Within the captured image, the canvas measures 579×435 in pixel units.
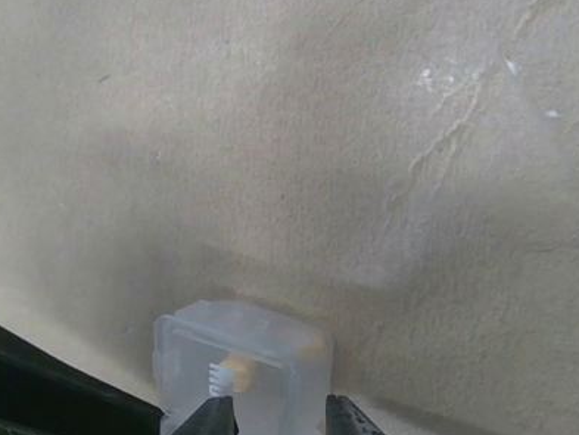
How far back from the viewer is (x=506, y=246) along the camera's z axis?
0.133 metres

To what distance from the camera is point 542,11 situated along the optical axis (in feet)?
0.398

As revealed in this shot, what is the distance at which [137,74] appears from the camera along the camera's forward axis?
179mm

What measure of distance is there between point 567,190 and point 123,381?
0.487 feet

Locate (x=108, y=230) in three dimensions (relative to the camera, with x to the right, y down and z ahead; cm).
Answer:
(-5.6, 0.4, 19.7)

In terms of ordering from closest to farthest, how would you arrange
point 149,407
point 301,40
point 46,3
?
1. point 301,40
2. point 149,407
3. point 46,3

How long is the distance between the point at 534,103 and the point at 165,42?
0.096 meters

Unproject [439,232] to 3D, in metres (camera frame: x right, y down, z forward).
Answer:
(0.033, 0.003, 0.140)

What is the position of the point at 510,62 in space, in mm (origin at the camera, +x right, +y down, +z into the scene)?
(43, -30, 126)

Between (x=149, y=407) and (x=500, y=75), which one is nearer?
(x=500, y=75)

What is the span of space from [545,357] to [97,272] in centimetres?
13.5

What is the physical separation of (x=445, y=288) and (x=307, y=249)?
0.118ft

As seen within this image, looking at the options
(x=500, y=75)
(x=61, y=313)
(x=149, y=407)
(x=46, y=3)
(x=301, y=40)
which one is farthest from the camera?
(x=61, y=313)

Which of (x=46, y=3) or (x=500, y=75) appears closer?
(x=500, y=75)

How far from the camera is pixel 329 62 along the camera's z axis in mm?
147

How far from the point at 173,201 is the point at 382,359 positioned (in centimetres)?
7.2

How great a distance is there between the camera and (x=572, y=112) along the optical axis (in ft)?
0.399

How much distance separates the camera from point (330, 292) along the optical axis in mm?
158

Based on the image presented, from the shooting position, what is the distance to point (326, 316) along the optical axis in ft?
0.526

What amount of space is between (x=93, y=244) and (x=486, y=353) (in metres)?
0.124

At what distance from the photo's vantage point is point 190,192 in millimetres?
176

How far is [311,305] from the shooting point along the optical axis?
16.2cm
